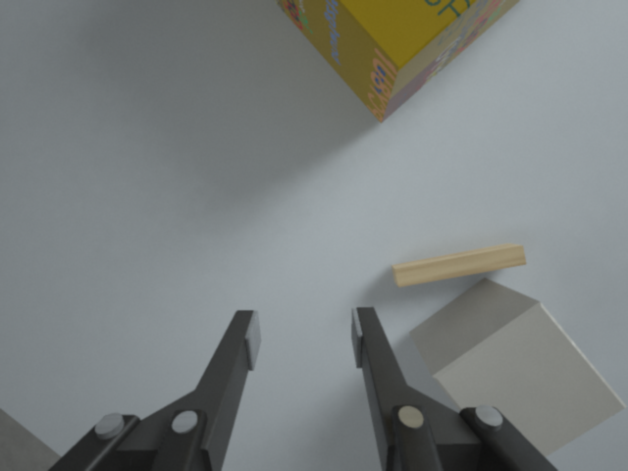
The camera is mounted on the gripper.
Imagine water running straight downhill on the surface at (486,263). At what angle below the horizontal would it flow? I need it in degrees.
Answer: 0
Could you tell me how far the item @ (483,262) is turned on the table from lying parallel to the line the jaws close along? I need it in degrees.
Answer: 10
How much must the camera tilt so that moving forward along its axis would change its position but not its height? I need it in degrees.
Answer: 83
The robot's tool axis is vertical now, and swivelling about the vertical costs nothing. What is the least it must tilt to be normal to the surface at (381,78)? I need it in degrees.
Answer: 90
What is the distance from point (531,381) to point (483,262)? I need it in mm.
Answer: 54
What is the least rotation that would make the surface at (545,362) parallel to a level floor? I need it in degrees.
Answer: 0
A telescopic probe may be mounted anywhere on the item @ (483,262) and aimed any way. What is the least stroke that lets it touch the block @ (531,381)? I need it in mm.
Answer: 6
